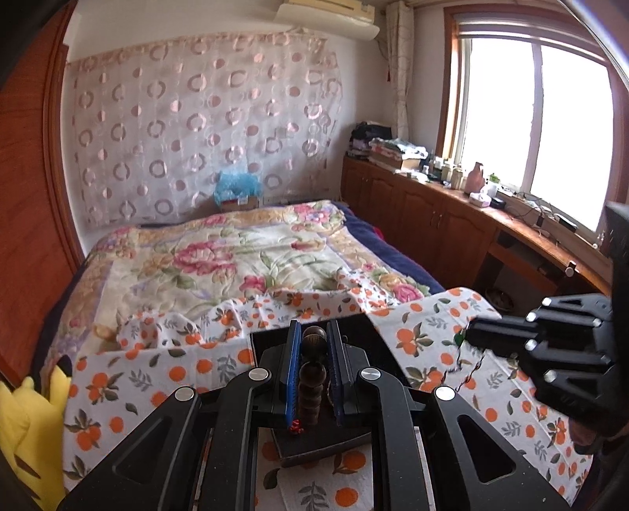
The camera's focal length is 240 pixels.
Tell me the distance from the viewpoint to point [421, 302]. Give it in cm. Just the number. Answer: 35.9
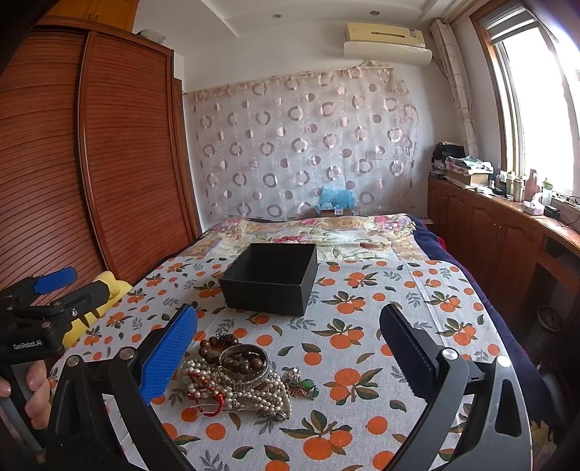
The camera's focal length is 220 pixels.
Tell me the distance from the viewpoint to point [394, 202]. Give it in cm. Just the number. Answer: 201.5
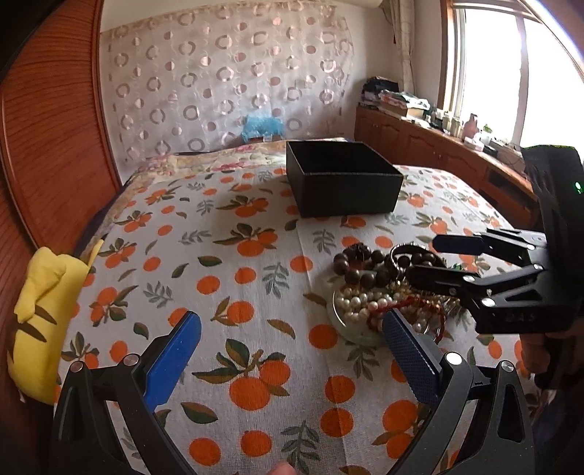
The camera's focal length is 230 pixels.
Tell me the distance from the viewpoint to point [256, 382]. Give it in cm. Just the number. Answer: 13.0
